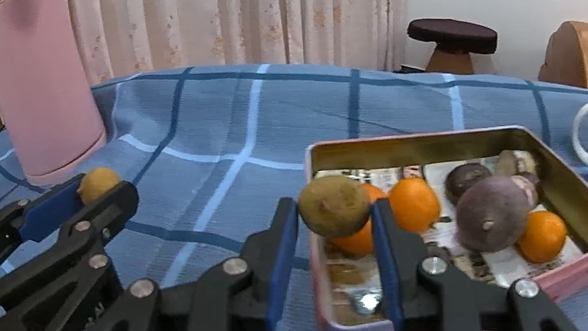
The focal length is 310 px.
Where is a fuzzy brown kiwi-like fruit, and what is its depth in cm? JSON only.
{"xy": [333, 204], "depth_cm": 11.6}
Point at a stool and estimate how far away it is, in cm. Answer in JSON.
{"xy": [458, 39], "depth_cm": 178.7}
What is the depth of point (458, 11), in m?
2.23
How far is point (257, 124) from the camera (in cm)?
32.2
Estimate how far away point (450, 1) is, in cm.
223.0
